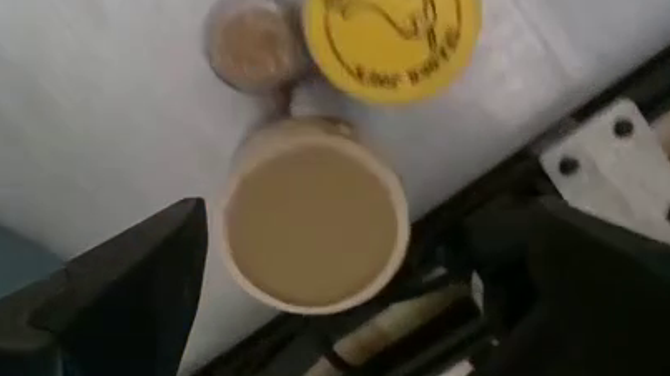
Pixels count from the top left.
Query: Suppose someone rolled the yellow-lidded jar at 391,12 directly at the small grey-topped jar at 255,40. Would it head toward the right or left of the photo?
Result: Left
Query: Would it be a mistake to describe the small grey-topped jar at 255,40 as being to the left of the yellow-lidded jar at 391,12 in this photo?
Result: No
